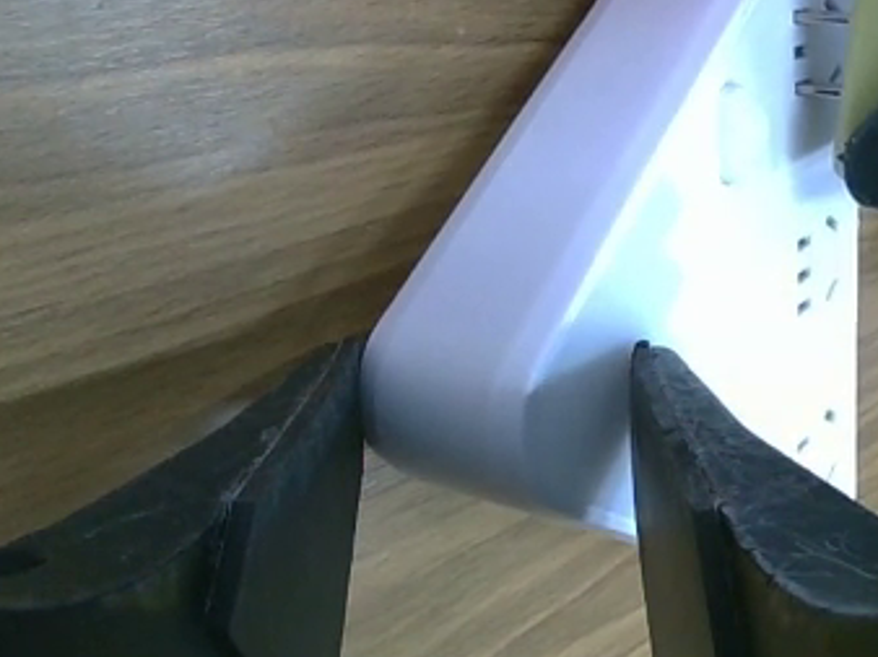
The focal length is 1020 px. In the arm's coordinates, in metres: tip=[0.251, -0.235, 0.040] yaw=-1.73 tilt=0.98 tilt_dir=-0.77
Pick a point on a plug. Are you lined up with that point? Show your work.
Plug: at (702, 214)
Where the gripper would land if it went straight down: (500, 364)
Offset right in the picture ≈ 0.038 m
Offset up in the picture ≈ 0.019 m
Picture right, in the arm's axes = (cos(yaw), sin(yaw)) = (cos(-1.73), sin(-1.73)) = (-0.159, -0.987)
Picture up, in the arm's axes = (-sin(yaw), cos(yaw)) = (0.987, -0.159)
Move = offset right * picture right + offset up * picture up = 0.038 * (-0.159, -0.987) + 0.019 * (0.987, -0.159) = (0.013, -0.041) m
Goal = tip + move = (0.251, -0.235) + (0.013, -0.041) = (0.264, -0.276) m
Length of the move = sqrt(0.013^2 + (-0.041)^2) = 0.043 m
Lined up (within 0.02 m)? 0.043 >= 0.02, so no
